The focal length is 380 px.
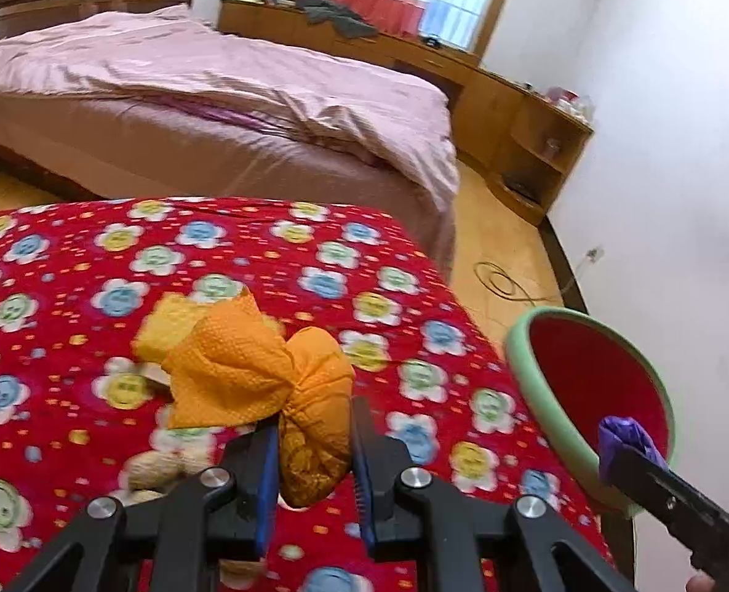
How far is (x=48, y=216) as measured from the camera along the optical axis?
0.830 feet

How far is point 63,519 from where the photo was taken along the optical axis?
113 millimetres

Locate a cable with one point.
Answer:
[503,278]

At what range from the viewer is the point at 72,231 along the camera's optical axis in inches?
9.93

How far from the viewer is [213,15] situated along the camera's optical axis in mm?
2509

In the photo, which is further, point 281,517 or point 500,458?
point 500,458

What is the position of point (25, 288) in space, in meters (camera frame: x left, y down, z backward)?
(0.247, -0.008, -0.195)

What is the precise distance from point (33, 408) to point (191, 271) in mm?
158

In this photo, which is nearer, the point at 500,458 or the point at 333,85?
the point at 500,458

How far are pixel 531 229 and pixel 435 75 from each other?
4.834ft

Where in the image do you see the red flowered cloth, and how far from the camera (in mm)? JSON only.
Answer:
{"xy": [18, 333], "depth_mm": 170}

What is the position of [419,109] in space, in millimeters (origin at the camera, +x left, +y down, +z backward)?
(-219, -687, -1276)

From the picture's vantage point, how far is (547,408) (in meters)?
0.261

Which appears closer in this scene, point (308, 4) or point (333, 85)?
point (333, 85)

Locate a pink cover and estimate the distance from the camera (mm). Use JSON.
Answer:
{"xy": [216, 87], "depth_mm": 853}

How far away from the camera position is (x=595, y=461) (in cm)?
23.1

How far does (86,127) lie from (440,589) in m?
1.273

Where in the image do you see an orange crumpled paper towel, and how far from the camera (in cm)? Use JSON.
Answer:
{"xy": [262, 376], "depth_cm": 9.1}

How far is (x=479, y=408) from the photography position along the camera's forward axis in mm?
260

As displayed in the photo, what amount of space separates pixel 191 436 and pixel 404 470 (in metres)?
0.146

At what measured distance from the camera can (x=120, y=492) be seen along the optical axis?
0.138 m
